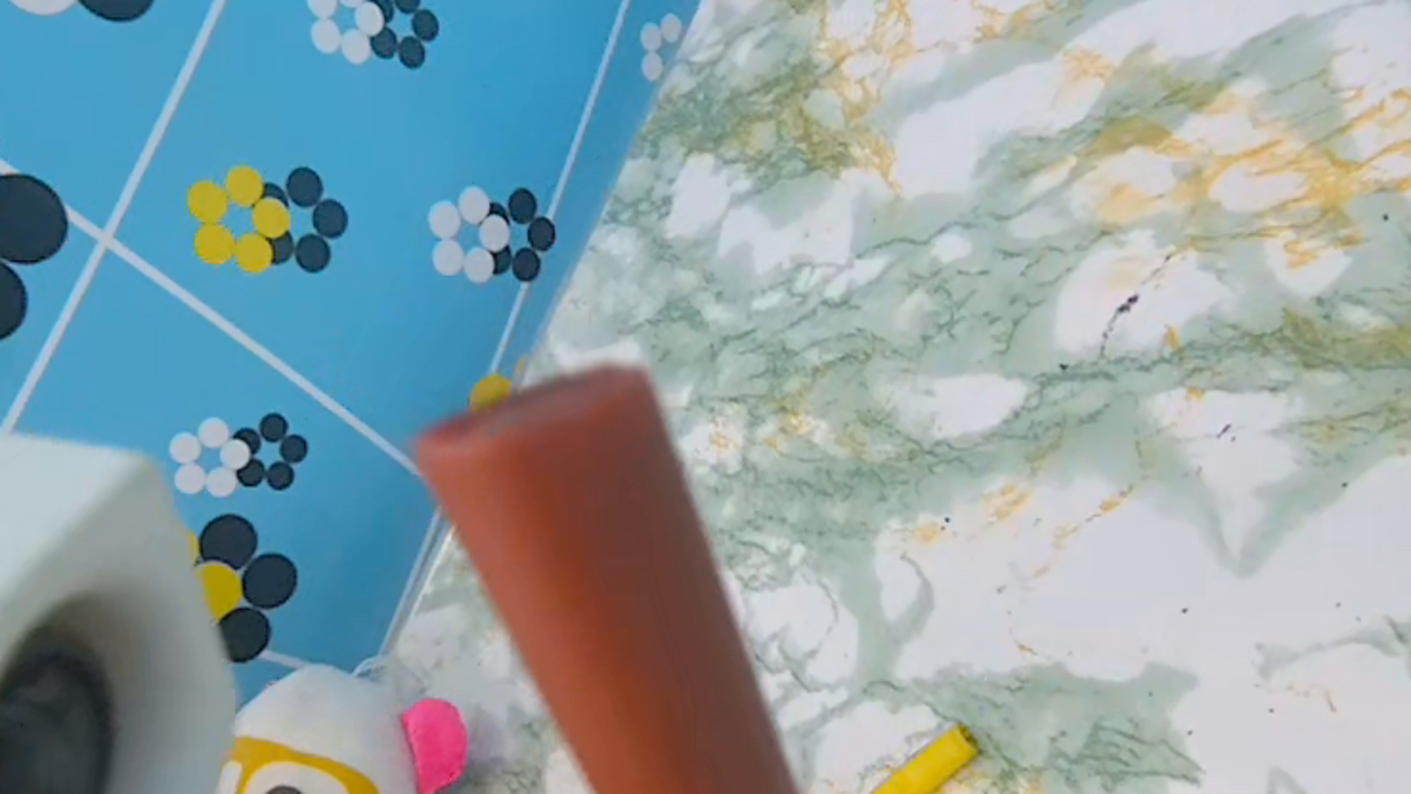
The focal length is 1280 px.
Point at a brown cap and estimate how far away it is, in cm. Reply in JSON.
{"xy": [549, 473], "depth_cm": 6.3}
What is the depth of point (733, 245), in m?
0.558
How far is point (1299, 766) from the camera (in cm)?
33.2
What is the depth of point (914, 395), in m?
0.460
